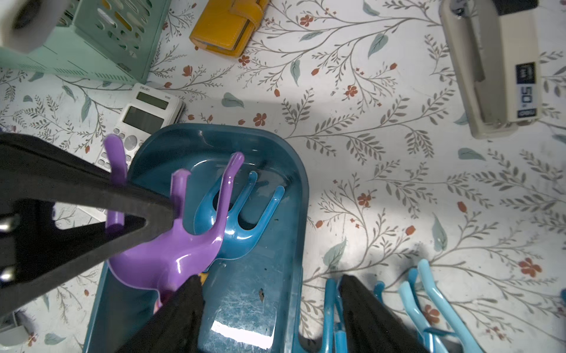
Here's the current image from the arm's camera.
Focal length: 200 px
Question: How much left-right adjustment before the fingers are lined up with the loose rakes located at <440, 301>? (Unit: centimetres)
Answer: Right 14.6cm

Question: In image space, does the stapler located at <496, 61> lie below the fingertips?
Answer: No

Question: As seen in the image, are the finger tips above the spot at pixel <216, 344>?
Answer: Yes

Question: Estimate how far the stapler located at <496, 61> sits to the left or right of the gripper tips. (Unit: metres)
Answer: Right 0.185m

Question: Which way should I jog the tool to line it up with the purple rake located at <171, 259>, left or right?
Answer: Left

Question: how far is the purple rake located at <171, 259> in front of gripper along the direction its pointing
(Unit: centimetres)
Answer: 3.4cm

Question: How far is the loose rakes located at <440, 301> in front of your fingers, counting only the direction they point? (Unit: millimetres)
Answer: 48mm

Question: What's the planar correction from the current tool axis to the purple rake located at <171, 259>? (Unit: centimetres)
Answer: Left 7.1cm, down 2.3cm

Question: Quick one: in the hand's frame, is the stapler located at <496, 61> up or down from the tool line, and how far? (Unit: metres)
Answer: Up 0.092m

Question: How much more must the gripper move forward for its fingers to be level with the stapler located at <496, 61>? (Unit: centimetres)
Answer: 12.7cm

